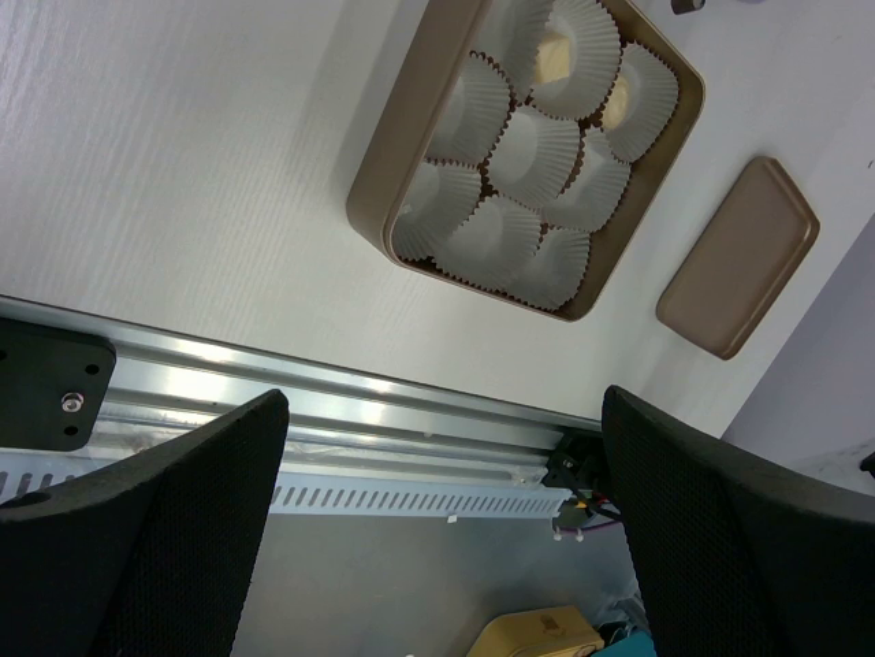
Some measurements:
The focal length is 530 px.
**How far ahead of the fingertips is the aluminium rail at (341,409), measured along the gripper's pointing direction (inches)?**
4.8

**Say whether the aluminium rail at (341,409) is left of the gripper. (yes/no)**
Yes.

